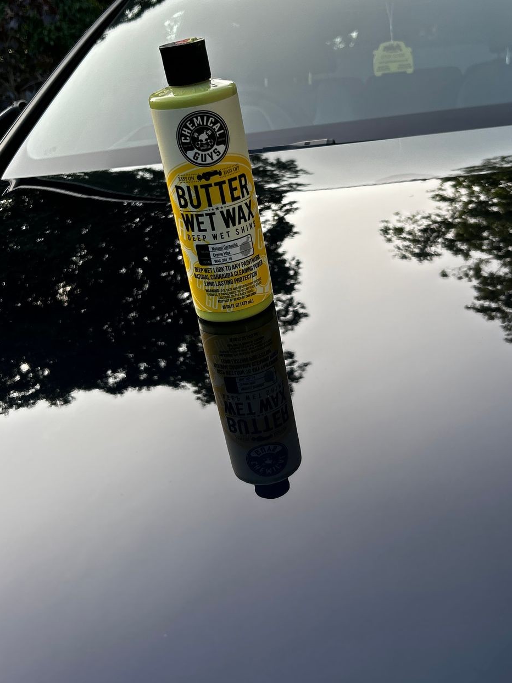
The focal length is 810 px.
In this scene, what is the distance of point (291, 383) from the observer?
0.83 meters

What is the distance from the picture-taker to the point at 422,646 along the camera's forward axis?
512mm

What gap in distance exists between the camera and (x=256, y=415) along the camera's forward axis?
0.79 meters

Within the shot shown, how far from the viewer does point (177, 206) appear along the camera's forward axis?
3.17 feet

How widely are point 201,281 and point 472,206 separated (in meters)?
0.42

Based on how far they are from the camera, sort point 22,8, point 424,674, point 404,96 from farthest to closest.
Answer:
point 22,8 > point 404,96 > point 424,674

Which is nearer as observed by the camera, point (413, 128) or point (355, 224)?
point (355, 224)

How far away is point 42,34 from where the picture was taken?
1482cm

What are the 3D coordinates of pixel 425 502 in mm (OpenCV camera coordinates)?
(129, 122, 628)

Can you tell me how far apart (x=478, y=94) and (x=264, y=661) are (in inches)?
50.0

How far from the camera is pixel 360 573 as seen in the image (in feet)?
1.88

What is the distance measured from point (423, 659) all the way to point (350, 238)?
681 millimetres

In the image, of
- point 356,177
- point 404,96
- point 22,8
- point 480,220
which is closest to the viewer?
point 480,220

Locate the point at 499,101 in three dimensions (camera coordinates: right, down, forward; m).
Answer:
(0.46, -0.45, 1.49)

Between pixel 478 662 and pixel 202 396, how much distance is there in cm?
41

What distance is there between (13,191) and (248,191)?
752mm

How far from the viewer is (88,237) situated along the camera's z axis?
1.25 m

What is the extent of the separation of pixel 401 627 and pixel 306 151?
1.09 m

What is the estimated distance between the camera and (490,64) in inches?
61.8

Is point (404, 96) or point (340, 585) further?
point (404, 96)

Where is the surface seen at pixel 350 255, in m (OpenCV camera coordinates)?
(0.12, -0.11, 1.05)

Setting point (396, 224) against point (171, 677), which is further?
point (396, 224)

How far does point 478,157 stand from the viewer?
130cm
